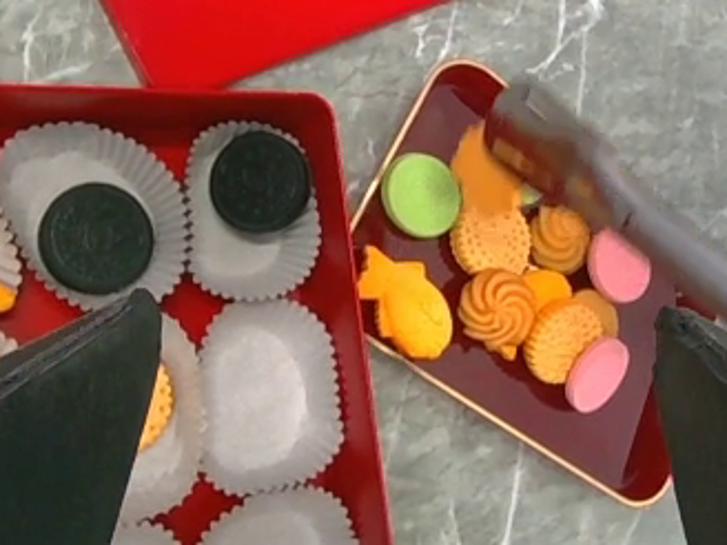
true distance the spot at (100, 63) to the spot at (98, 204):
2.8 inches
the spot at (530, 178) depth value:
17.5 inches
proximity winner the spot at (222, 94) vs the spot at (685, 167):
The spot at (222, 94)
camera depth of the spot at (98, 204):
14.6 inches
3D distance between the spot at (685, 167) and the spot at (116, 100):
14.9 inches
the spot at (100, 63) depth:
15.5 inches
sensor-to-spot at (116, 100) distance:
13.6 inches
